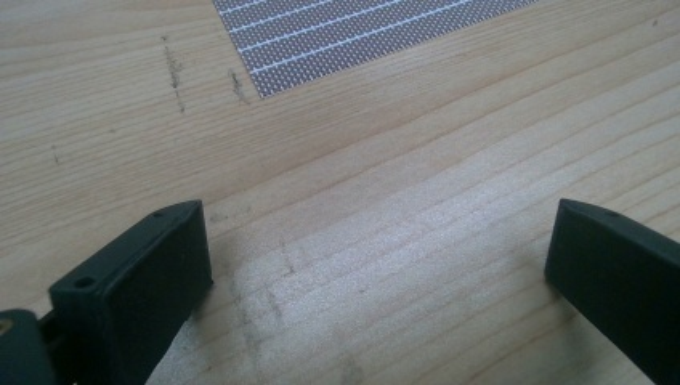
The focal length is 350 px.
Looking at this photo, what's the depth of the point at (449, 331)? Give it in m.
about 0.093 m
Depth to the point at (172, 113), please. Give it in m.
about 0.125 m
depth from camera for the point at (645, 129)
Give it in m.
about 0.119 m
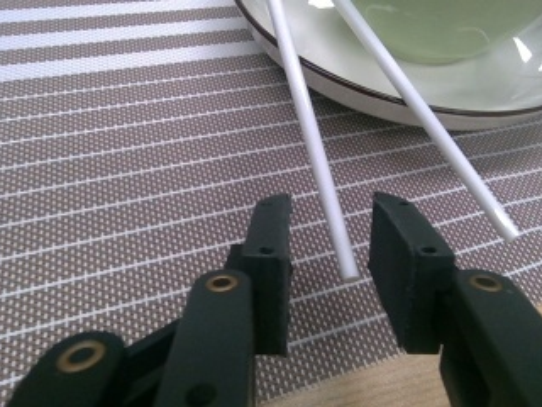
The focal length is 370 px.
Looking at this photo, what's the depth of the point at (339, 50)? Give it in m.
about 0.181 m
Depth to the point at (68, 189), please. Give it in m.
about 0.138 m
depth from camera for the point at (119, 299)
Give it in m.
about 0.118 m
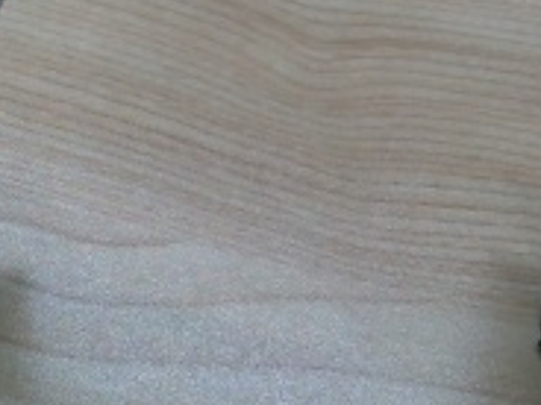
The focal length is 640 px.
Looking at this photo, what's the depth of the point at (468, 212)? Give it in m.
about 0.113 m
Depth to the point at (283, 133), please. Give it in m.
about 0.117 m
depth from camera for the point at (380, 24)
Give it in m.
about 0.129 m
